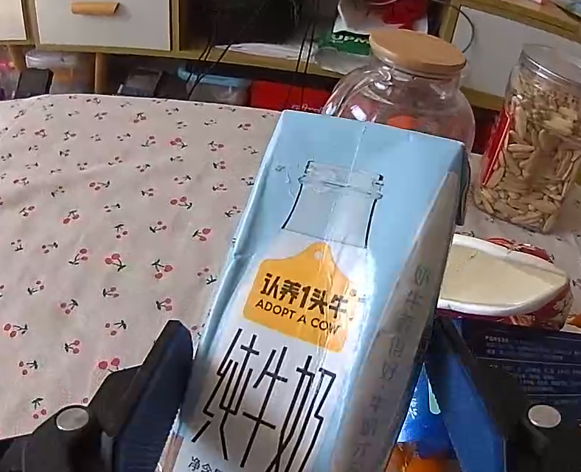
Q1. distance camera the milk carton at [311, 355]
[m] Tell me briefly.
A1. Maybe 0.090m.

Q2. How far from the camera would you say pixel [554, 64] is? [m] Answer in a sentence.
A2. The camera is 0.306m from pixel [554, 64].

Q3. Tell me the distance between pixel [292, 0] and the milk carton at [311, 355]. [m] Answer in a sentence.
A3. The distance is about 0.920m.

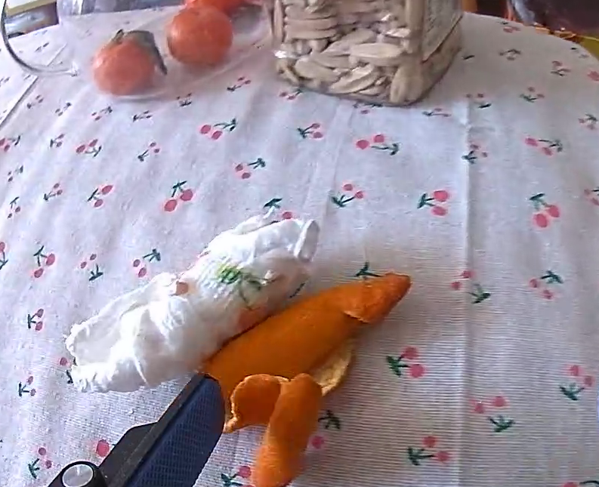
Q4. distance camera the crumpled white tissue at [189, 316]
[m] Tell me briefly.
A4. Maybe 0.135m.

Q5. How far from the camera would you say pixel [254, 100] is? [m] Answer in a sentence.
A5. The camera is 0.235m from pixel [254, 100].

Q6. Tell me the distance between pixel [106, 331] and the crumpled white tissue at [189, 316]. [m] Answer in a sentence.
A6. The distance is about 0.031m.

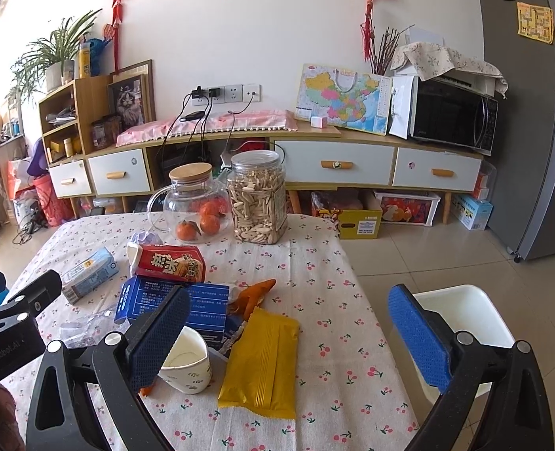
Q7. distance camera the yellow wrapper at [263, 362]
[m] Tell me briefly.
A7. Maybe 0.223m.

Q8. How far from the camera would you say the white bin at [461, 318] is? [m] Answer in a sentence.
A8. The camera is 0.388m from the white bin at [461, 318].

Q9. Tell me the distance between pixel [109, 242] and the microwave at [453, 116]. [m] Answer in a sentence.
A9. The distance is about 1.180m.

